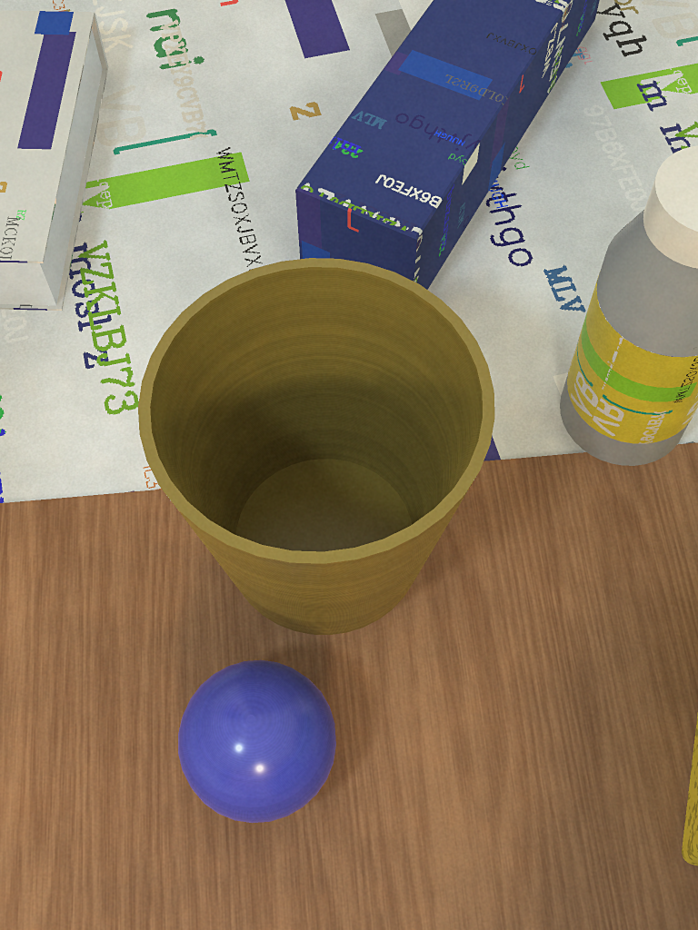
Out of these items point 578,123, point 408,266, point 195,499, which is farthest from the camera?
point 578,123

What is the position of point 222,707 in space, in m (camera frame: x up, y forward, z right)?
(-0.063, 0.284, -0.033)

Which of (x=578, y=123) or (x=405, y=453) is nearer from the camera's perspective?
(x=405, y=453)

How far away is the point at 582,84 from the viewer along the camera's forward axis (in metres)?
0.447

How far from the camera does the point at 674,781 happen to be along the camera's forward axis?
31.6 centimetres

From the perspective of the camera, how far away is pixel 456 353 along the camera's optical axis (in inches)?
11.34

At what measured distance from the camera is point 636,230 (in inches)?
11.63

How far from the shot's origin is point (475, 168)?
0.386 metres

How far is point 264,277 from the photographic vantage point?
29.3 cm

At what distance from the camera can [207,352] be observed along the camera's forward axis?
0.299m

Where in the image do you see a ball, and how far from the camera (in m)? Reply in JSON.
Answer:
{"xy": [256, 741], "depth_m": 0.279}

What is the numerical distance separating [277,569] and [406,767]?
89mm

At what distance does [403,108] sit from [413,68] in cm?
2.0

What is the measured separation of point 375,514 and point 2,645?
0.121 meters

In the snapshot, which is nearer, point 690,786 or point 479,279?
point 690,786

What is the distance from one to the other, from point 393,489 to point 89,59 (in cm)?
21.6

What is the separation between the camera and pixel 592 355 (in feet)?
1.083

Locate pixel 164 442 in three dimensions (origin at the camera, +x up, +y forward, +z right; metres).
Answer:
(0.006, 0.280, -0.047)
